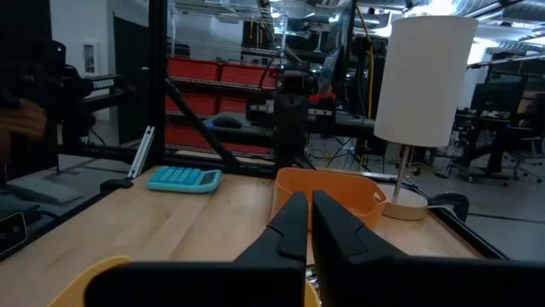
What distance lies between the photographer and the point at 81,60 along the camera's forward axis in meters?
3.948

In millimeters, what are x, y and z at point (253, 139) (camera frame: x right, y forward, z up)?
(-83, 1062, 59)

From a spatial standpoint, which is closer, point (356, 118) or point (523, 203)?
point (356, 118)

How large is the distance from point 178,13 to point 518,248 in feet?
17.427

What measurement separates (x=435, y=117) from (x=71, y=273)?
0.645 metres

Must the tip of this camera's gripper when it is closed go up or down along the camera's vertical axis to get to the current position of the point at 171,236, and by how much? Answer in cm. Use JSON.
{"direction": "down", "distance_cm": 11.3}

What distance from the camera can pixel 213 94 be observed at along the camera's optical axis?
2.694 metres

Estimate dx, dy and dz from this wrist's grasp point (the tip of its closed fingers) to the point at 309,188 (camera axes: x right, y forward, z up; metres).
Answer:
(0.069, 0.527, -0.058)

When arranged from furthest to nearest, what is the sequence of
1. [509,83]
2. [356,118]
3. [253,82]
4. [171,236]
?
[509,83] > [253,82] > [356,118] > [171,236]

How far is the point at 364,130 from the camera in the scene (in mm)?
1075

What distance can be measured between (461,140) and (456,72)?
15.359ft

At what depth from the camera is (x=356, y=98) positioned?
4.656ft

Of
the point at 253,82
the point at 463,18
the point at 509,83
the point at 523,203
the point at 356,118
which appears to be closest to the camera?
the point at 463,18

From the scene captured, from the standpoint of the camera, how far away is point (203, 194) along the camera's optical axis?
619mm

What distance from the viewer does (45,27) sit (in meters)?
2.418

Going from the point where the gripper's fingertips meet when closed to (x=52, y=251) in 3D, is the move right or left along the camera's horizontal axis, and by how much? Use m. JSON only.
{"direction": "left", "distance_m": 0.317}

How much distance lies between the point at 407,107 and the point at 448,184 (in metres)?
3.788

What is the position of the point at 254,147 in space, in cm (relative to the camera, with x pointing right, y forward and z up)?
(-8.2, 108.9, 3.0)

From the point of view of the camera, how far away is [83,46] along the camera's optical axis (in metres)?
3.919

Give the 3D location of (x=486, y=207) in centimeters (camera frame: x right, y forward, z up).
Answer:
(233.8, 302.1, -58.3)

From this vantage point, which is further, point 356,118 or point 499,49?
point 499,49

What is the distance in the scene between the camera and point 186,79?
2661 mm

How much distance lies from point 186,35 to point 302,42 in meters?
2.005

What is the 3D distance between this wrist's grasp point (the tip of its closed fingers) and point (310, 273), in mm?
319

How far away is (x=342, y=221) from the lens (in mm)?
77

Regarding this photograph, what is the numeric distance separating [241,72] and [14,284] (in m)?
2.559

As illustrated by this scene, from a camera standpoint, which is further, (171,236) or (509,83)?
(509,83)
